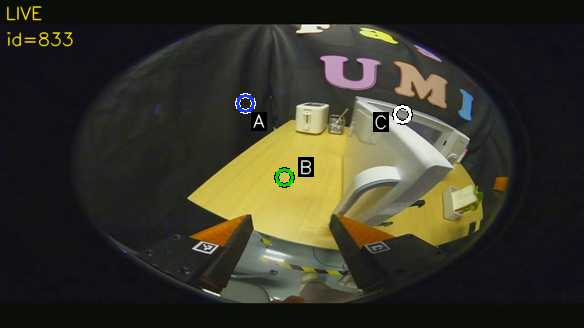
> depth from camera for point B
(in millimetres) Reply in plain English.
From the look of it, point B is 389 mm from the camera.
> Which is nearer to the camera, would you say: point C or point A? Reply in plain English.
Of point C and point A, the lower depth value goes to point C.
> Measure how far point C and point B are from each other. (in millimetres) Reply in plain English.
Point B lies at a distance from point C of about 407 mm.
